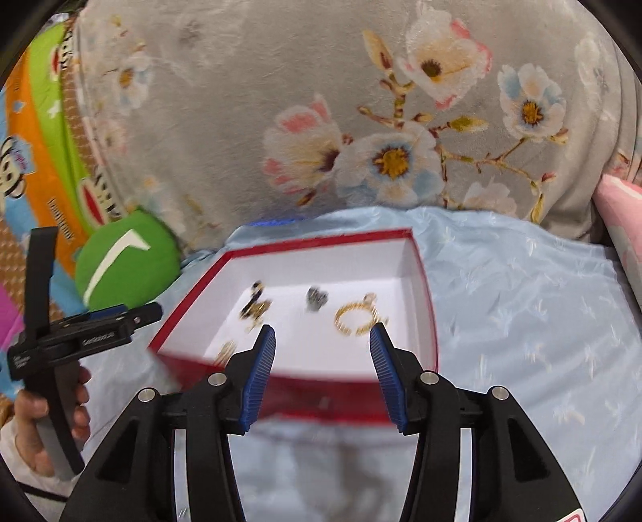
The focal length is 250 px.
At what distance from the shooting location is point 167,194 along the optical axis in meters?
0.535

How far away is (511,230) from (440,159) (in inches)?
7.57

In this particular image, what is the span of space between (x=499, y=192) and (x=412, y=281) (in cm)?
28.6

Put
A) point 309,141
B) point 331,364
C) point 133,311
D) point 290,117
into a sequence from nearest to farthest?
point 133,311, point 331,364, point 290,117, point 309,141

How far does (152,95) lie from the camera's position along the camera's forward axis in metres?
0.351

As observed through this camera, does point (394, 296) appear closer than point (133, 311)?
No

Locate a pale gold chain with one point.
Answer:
[227,351]

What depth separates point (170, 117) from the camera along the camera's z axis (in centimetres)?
39.3

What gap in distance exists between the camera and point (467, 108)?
308mm

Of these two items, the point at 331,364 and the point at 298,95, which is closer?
the point at 331,364

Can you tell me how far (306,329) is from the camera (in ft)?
1.159

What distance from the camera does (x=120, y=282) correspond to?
0.498 m

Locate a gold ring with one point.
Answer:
[355,317]

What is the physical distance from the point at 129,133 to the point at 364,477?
788mm

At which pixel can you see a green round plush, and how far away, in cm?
[126,261], 51.6 cm

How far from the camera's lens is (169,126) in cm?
40.8

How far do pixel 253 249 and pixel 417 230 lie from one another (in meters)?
0.299

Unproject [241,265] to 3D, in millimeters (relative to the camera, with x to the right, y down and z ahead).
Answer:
(-151, -9, 446)

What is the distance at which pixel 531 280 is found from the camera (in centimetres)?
29.6

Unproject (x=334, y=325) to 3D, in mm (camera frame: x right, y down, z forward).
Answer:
(17, 78, 347)
